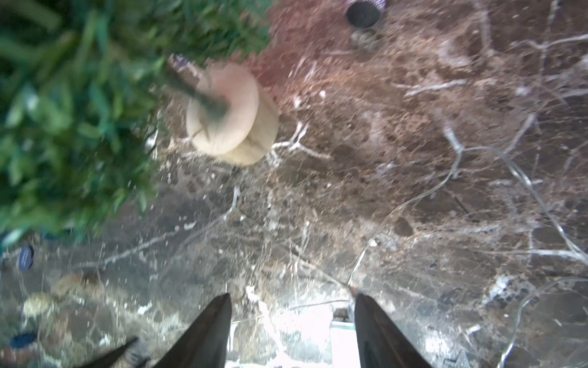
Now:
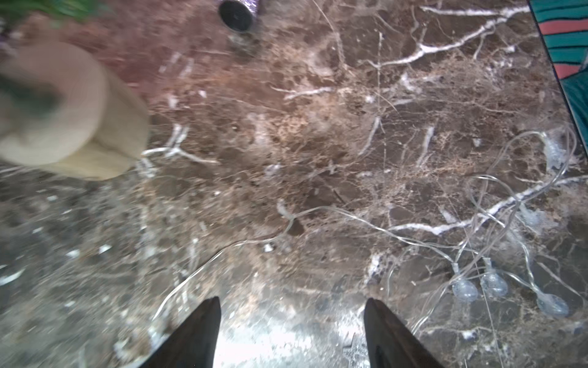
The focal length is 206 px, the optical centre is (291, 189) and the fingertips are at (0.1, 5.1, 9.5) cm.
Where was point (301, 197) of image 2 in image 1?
[413, 199]
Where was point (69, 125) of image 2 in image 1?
[233, 126]
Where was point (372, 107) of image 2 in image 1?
[524, 101]
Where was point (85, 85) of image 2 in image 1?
[245, 96]
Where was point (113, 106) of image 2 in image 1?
[260, 111]
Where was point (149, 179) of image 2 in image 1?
[275, 168]
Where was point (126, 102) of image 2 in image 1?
[266, 106]
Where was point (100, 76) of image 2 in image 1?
[254, 88]
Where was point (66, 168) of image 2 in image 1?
[227, 157]
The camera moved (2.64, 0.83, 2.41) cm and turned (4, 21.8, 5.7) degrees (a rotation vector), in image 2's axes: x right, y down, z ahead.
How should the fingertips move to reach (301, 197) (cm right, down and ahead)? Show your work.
Match in image 1: (413, 199)
Lens distortion: small
Corrected for the turn = (413, 199) rotated by (-4, -21.8, -5.7) degrees = (324, 204)
Disparity in x = 324 - 301 = 23 px
Pixels from centre = 324 - 291 = 33 px
Depth = (focal length · move right - pixels from centre · move ahead) / disparity = (206 · 2.64 - 33 · 2.41) / 23 = (543.84 - 79.53) / 23 = 464.31 / 23 = 20.2 cm
Right of the camera = (x - centre x) · depth / focal length = (301 - 291) · 20.2 / 206 = 1.0 cm
Down from the camera = (y - centre y) · depth / focal length = (197 - 189) · 20.2 / 206 = 0.8 cm
From the fingertips = (right, down, depth) - fingertips = (1.0, 0.8, 20.2) - (0.1, 5.1, 9.5) = (0.9, -4.3, 10.7) cm
Would closing now pinch that exact spot? no
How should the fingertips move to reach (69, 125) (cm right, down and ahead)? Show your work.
Match in image 1: (233, 126)
Lens distortion: small
Corrected for the turn = (233, 126) rotated by (-4, -21.8, -5.7) degrees = (128, 141)
Disparity in x = 128 - 69 = 59 px
Pixels from centre = 128 - 291 = -163 px
Depth = (focal length · move right - pixels from centre · move ahead) / disparity = (206 · 2.64 - (-163) · 2.41) / 59 = (543.84 - (-392.83)) / 59 = 936.67 / 59 = 15.9 cm
Right of the camera ≈ -17.2 cm
Down from the camera ≈ -4.6 cm
From the fingertips = (right, down, depth) - fingertips = (-17.2, -4.6, 15.9) - (0.1, 5.1, 9.5) = (-17.3, -9.7, 6.4) cm
Would closing now pinch that exact spot? no
